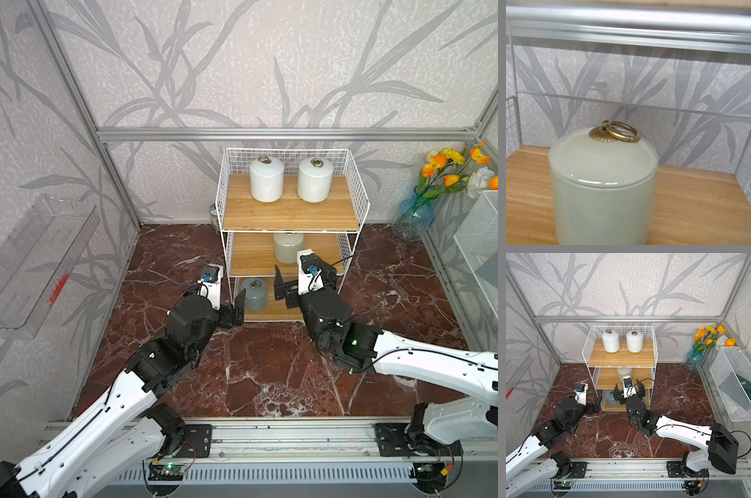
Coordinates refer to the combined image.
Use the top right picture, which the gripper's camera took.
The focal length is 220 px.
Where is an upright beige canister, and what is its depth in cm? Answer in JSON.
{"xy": [604, 203], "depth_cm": 12.9}
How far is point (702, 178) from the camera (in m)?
0.27
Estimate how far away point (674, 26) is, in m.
0.07
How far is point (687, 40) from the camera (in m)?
0.44
